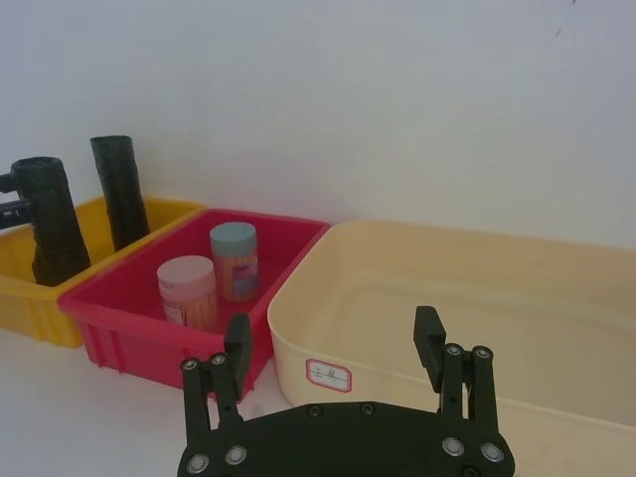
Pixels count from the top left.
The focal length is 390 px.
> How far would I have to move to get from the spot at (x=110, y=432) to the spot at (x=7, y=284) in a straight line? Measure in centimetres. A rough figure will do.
roughly 17 centimetres
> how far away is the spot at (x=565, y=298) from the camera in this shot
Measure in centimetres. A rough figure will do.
About 42 centimetres.
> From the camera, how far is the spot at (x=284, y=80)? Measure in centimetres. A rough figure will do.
Looks like 44 centimetres.
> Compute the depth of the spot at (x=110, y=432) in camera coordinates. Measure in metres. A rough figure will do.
About 0.29 metres from the camera.
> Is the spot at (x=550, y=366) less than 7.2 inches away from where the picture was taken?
no
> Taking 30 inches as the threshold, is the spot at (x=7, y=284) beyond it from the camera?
no
